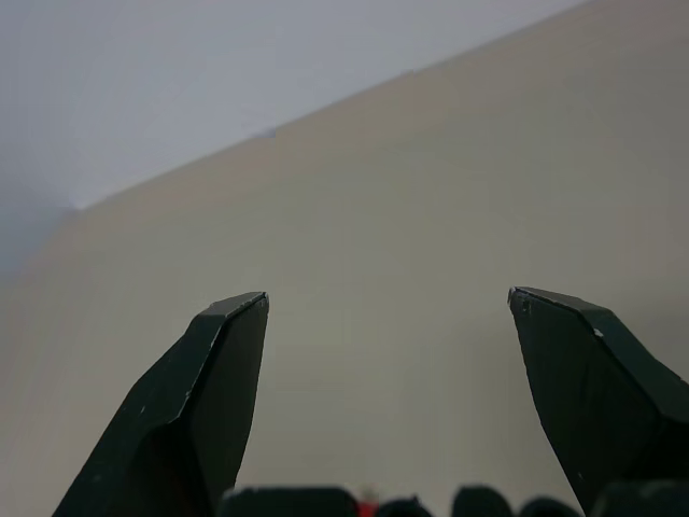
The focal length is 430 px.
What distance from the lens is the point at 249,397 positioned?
0.285 ft

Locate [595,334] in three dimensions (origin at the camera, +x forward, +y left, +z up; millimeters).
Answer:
(71, -43, -13)

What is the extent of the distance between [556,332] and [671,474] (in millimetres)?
28

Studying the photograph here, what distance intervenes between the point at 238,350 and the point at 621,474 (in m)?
0.066

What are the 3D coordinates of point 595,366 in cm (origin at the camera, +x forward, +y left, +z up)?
(6.9, -4.2, -1.8)

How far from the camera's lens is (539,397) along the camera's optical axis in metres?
0.086

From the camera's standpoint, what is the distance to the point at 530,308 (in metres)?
0.093

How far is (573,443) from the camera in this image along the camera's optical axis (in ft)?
0.244

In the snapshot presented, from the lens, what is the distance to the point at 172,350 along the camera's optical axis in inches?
2.71

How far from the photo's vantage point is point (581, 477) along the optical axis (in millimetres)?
72

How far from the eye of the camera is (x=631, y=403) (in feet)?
0.204

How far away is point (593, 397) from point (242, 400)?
6.2 centimetres

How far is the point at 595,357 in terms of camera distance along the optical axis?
6.9 cm

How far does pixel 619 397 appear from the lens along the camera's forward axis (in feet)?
0.211

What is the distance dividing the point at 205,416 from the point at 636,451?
0.064 meters

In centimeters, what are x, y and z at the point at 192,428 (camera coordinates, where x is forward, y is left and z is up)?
(6.0, 2.1, -2.4)
